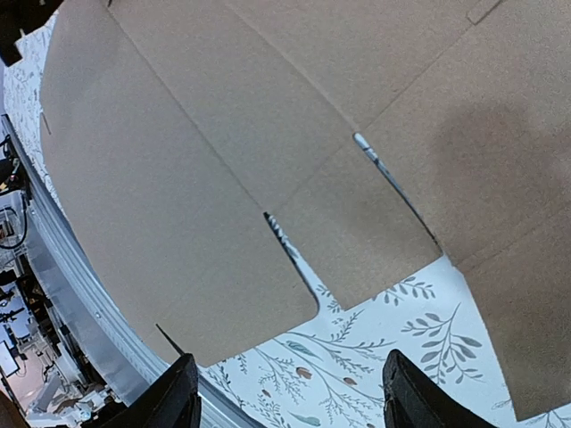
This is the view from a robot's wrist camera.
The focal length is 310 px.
Input: Give me the depth of the surface at (44, 118). Roughly is fine. Say it as you would aloud.
Output: Thirty centimetres
Input: how far between the surface at (59, 303) and the surface at (44, 118)
Roughly is fine. Say it as you would aloud.
Output: Fifty-six centimetres
Input: I'd like to know the distance between the surface at (417, 84) and the surface at (134, 261). Roughly is fine. Say it as you would aloud.
Output: Twenty-five centimetres
Input: In this picture, how far from the camera is the surface at (258, 208)? Roughly is fine. Say it as you would aloud.
Output: Fifteen centimetres
Input: More than 49 centimetres between the camera and the surface at (137, 286)?
Output: No
